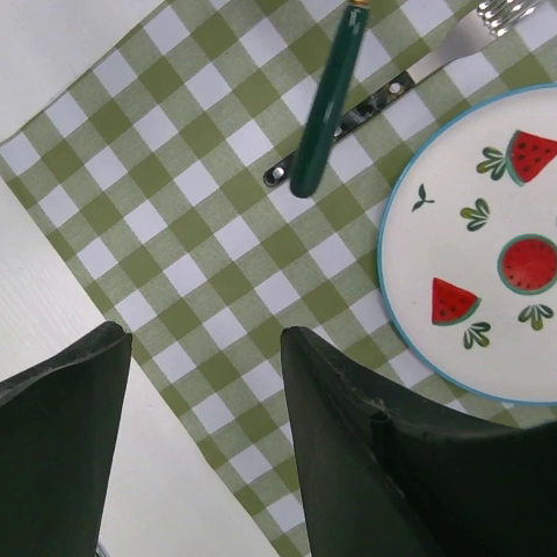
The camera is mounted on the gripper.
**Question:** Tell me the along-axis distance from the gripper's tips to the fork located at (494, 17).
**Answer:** 23 centimeters

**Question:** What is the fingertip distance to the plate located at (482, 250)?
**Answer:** 24 centimeters

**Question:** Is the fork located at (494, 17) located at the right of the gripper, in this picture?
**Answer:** yes

